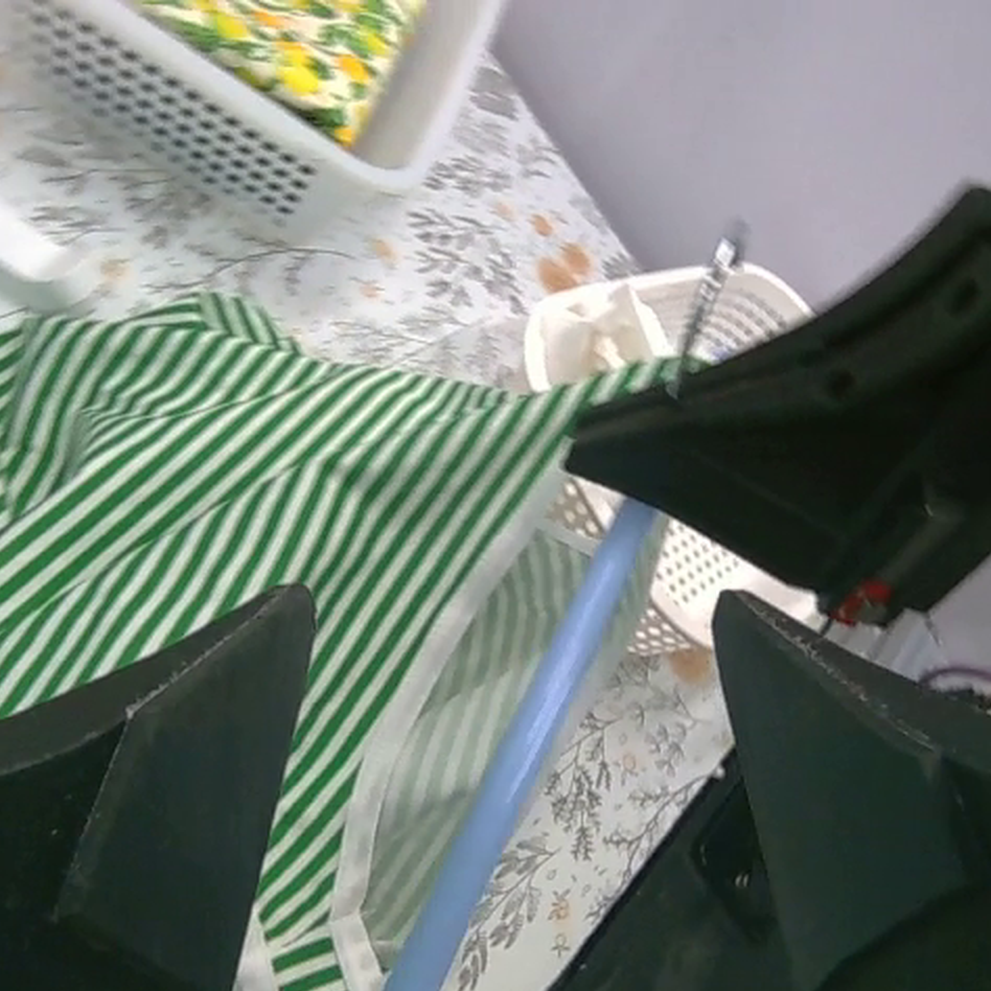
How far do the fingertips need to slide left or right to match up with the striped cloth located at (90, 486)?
Left 0.165 m

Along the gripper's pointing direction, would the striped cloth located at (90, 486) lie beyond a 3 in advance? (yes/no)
Yes

